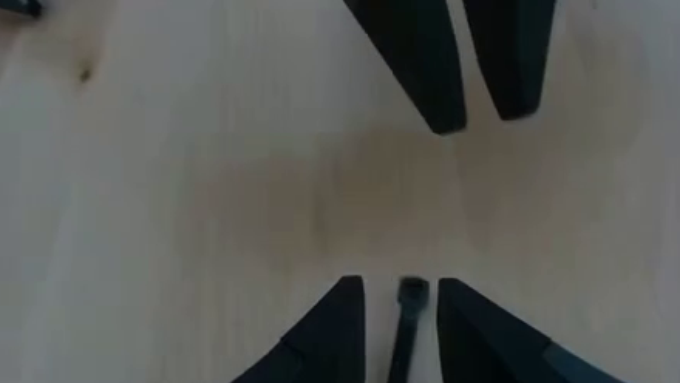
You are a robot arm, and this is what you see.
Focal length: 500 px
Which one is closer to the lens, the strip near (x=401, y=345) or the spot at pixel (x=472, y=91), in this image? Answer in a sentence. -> The strip near (x=401, y=345) is the nearer one.
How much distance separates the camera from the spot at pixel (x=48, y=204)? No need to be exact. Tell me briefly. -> Estimated at 0.17 m.
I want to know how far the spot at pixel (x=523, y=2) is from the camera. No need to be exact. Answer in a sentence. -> That's 0.12 m.
